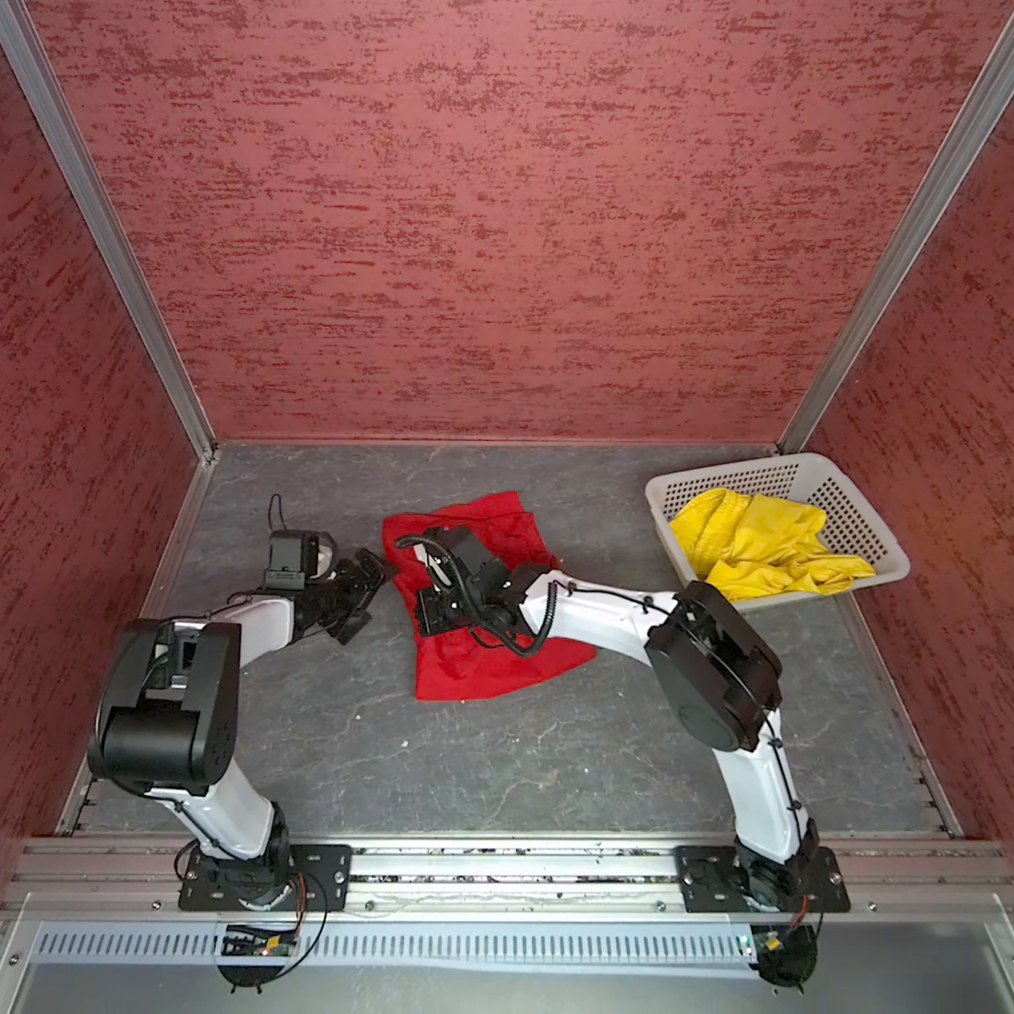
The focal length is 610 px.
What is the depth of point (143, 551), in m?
1.048
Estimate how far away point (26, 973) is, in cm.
69.6
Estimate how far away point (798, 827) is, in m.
0.638
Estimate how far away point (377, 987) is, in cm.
68.7
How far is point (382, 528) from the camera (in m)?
1.100
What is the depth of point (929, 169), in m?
0.869
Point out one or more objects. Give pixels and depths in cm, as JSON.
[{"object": "white plastic laundry basket", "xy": [851, 523], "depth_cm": 103.8}, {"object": "aluminium front rail", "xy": [944, 882], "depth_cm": 76.9}, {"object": "white slotted cable duct", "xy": [63, 944], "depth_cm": 71.2}, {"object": "left small circuit board", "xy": [239, 940], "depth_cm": 73.5}]
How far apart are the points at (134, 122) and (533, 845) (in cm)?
108.9
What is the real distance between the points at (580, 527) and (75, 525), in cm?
79.6
